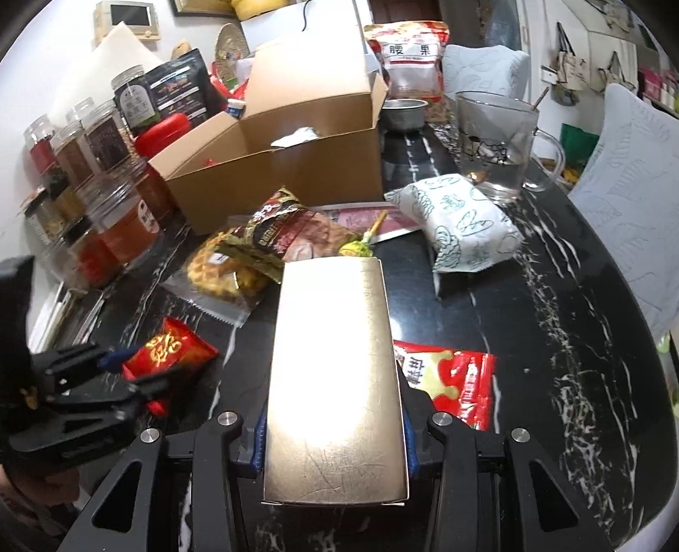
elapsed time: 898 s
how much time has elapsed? 898 s
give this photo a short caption snacks and boxes on a cluttered table
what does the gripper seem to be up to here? handling a shiny gold box
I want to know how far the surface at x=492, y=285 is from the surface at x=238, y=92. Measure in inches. 27
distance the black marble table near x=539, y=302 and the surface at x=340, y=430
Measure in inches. 7
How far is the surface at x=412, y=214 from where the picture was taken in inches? 9
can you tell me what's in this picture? a gripper's view of a dark marble-patterned table with a gold box up close, an open cardboard box, snack packets, jars and a glass mug.
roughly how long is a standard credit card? about 8.6 cm
